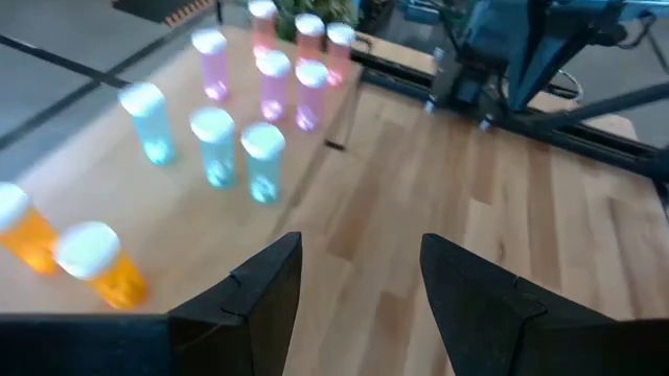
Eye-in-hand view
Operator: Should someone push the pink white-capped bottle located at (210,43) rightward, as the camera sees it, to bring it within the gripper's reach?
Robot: yes
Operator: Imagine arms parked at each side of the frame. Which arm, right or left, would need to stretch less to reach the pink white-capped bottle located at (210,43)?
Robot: left
